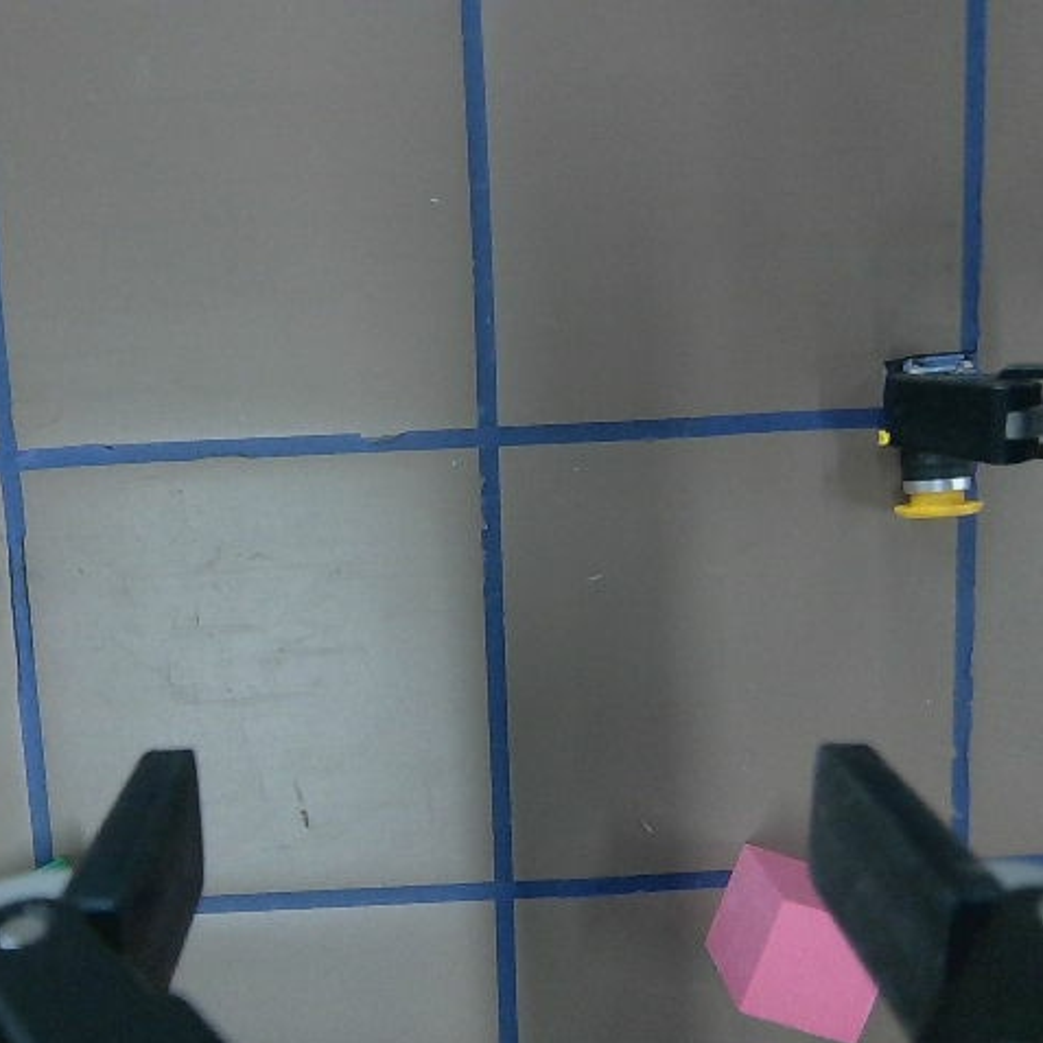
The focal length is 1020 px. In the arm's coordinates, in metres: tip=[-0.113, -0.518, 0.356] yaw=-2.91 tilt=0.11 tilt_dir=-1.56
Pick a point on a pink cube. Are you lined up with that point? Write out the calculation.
Pink cube: at (790, 967)
Where the gripper would land: (453, 531)
Error right in the image ≈ 0.154 m
Error up in the image ≈ -0.199 m
Image right, in the arm's axes = (cos(yaw), sin(yaw)) = (cos(-2.91), sin(-2.91)) = (-0.973, -0.230)
Image up, in the arm's axes = (-sin(yaw), cos(yaw)) = (0.230, -0.973)
Move = error right · image right + error up · image up = 0.154 · (-0.973, -0.230) + (-0.199) · (0.230, -0.973) = (-0.196, 0.158) m
New position = tip + move = (-0.113, -0.518) + (-0.196, 0.158) = (-0.309, -0.360) m
Distance to move = √((-0.196)² + 0.158²) = 0.252 m
Lined up (within 0.02 m)? 0.252 ≥ 0.02, so no
